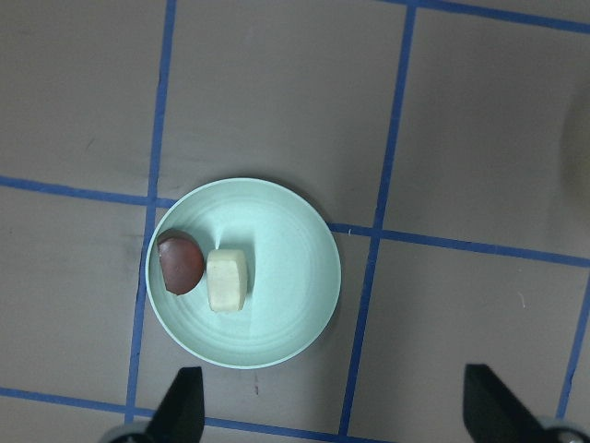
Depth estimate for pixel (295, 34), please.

43.9 cm

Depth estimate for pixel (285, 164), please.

45.3 cm

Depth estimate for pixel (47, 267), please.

46.4 cm

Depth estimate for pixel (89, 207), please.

45.7 cm

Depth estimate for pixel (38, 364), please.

47.6 cm

